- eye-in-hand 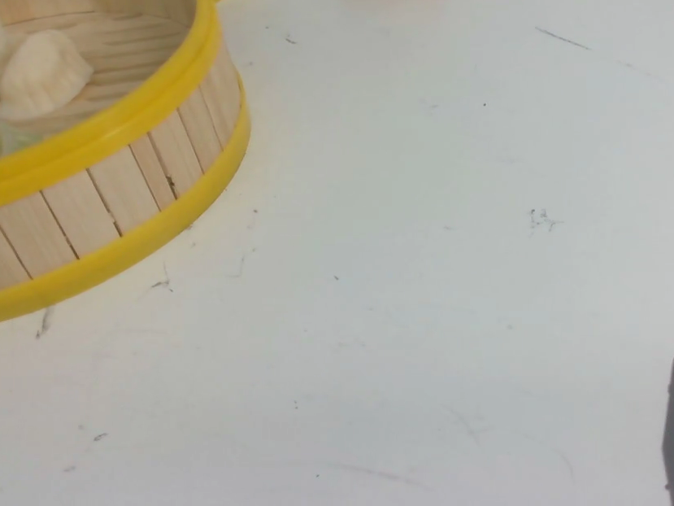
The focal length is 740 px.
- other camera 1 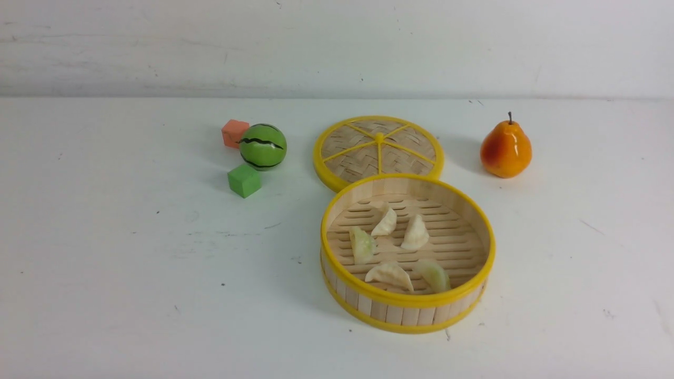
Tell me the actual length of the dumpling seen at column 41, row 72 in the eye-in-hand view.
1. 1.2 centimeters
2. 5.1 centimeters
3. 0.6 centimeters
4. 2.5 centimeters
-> 2
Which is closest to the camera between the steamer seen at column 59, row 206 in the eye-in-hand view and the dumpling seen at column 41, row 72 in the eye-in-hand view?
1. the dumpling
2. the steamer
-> 2
